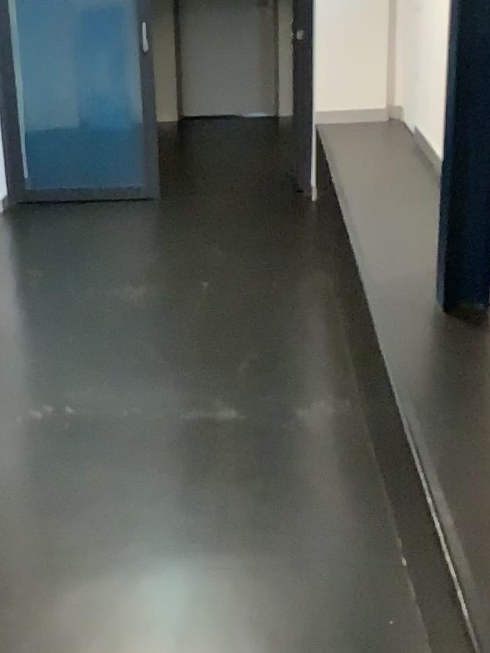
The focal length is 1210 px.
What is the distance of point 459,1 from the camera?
4313 mm

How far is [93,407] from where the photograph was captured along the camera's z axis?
4623 mm

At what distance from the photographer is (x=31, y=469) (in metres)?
4.03

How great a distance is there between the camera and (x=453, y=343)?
3.82 metres

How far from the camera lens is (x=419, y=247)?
198 inches

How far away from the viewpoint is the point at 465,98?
4.26 metres

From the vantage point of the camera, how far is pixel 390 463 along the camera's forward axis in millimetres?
3954

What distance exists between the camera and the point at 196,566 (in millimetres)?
3319
